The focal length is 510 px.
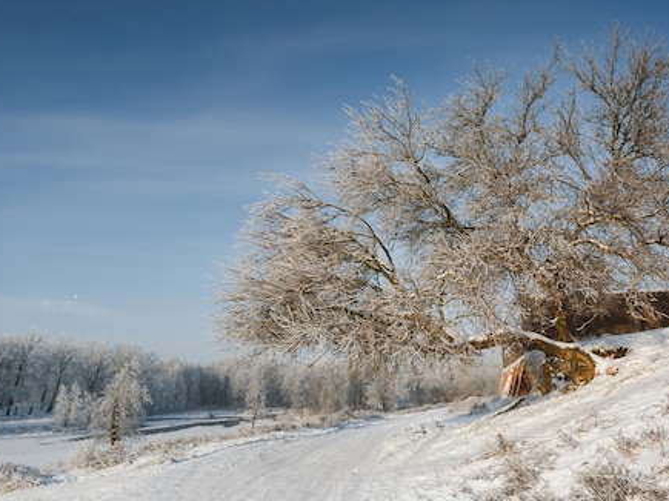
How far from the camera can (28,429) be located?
211 ft

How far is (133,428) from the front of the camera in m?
46.3

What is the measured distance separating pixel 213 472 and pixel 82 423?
214ft

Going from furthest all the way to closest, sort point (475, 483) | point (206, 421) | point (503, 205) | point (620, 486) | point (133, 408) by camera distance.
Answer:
point (206, 421) → point (133, 408) → point (503, 205) → point (475, 483) → point (620, 486)

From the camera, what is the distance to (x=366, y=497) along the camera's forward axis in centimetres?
776

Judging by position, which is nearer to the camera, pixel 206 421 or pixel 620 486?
pixel 620 486

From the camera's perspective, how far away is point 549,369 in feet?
52.2

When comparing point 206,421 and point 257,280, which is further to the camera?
point 206,421

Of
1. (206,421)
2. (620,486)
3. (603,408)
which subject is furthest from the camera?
(206,421)

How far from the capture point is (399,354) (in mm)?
12365

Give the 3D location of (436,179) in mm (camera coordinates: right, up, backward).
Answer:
(2788, 1960, -13993)

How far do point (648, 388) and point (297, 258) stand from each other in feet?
26.5

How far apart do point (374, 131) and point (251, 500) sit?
9704mm

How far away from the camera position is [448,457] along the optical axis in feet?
33.6

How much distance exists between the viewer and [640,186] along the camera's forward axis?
1220cm

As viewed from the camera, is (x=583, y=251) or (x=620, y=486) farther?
(x=583, y=251)

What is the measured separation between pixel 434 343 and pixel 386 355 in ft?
4.06

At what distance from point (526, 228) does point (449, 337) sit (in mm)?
3278

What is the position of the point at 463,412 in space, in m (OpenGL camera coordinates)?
(5.51, -6.91, -21.60)

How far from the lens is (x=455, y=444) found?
1144cm

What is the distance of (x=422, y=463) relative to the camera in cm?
1023

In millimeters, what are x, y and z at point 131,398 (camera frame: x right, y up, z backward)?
(-15594, -11413, -39109)

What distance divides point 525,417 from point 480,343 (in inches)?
80.4
